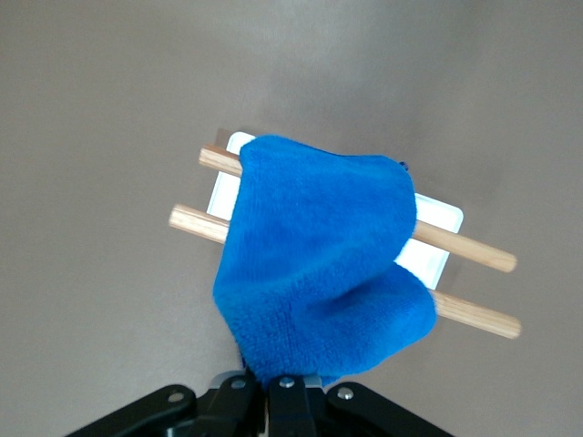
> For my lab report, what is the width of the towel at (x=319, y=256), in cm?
10.2 cm
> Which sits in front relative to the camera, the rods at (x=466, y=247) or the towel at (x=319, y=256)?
the towel
